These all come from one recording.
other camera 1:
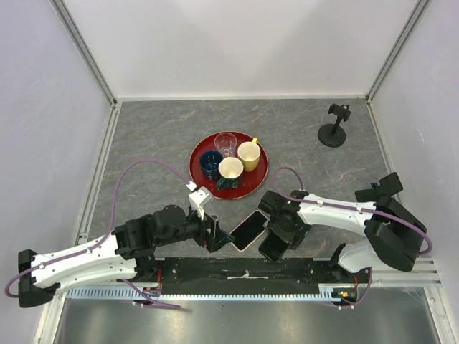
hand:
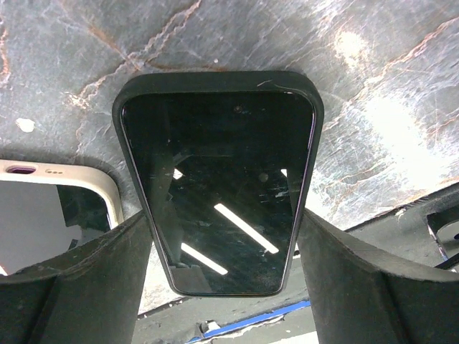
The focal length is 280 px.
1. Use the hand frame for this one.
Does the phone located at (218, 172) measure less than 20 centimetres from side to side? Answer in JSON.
{"estimate": true}
